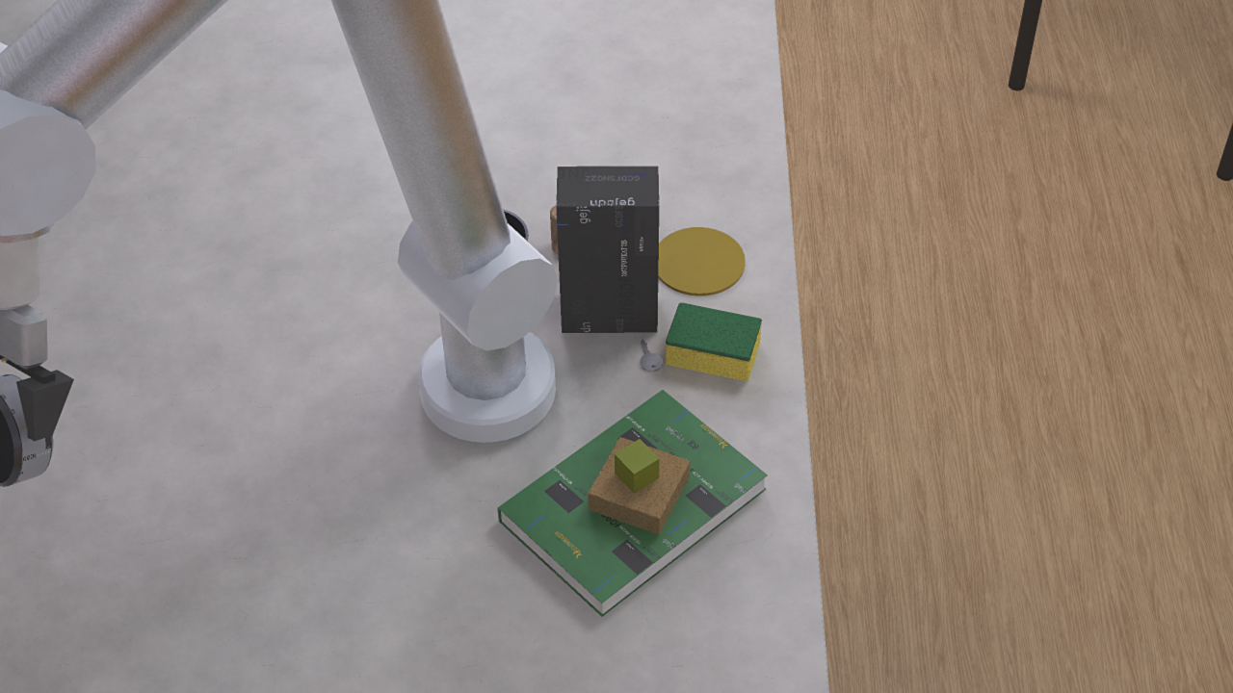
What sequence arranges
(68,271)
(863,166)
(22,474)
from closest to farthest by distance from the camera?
1. (22,474)
2. (68,271)
3. (863,166)

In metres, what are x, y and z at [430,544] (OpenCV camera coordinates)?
(-0.176, 0.187, 1.753)

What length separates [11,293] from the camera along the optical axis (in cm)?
139.5

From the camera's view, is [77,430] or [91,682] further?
[77,430]

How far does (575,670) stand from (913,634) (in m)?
0.895

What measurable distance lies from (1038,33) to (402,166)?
1.962m

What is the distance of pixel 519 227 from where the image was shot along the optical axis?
200.3 cm

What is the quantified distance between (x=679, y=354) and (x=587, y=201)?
194 mm

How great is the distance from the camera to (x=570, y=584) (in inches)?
67.71

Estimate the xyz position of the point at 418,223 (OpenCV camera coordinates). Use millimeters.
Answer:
(-175, -109, 1642)

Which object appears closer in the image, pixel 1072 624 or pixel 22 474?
pixel 22 474

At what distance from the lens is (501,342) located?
173.8cm

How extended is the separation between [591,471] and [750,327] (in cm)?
23.4

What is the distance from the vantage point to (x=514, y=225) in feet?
6.588

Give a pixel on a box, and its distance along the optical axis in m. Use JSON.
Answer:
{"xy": [608, 248], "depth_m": 1.834}

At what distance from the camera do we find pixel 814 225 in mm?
2946

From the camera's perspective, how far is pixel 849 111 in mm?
3126

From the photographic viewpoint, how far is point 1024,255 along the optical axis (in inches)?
114.15
